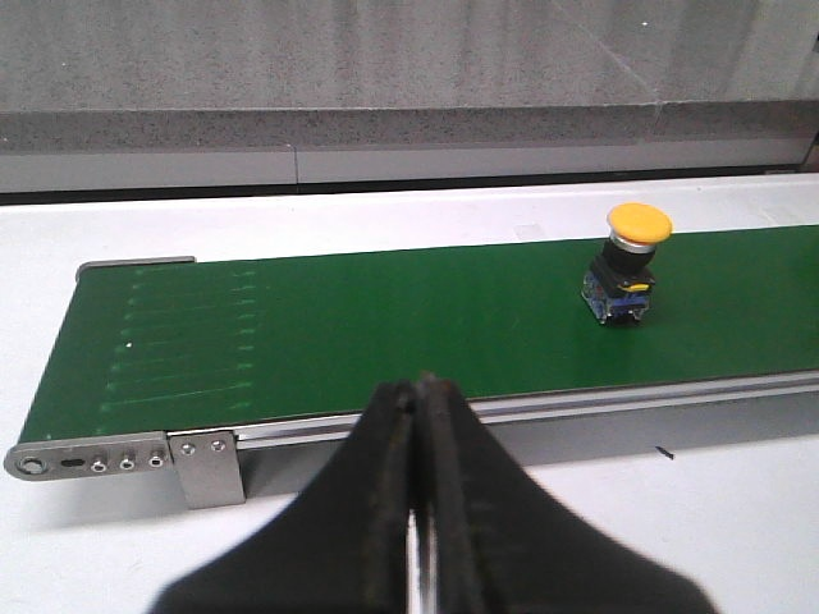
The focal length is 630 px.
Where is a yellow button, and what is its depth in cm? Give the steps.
Position in the image: (637, 223)
Edge pixels: (608, 219), (671, 226)
Size in pixels = √((671 − 608)² + (226 − 219)²) = 63 px
True size ≈ 3.6 cm
Distance = focal length × true size ÷ size in pixels = 630 × 3.6 ÷ 63 = 36.0 cm
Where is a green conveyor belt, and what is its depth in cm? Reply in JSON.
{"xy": [211, 344], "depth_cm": 38.9}
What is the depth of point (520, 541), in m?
0.067
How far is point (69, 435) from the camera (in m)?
0.333
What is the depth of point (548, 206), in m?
0.662
